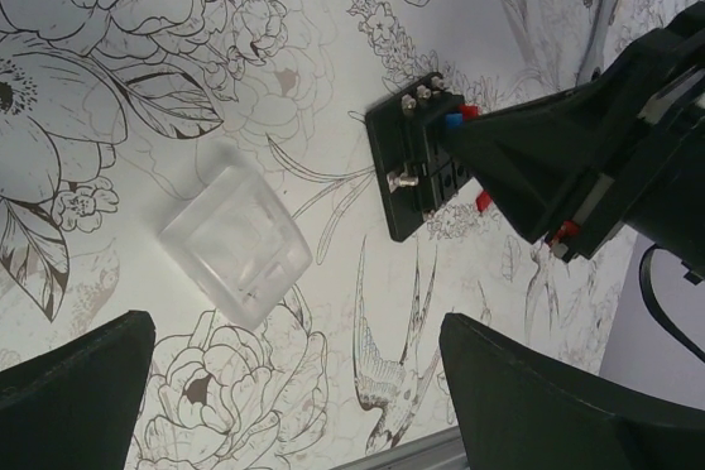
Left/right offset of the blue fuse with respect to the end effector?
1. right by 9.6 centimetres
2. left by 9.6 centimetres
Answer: 1
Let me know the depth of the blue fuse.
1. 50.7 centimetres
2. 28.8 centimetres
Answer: 2
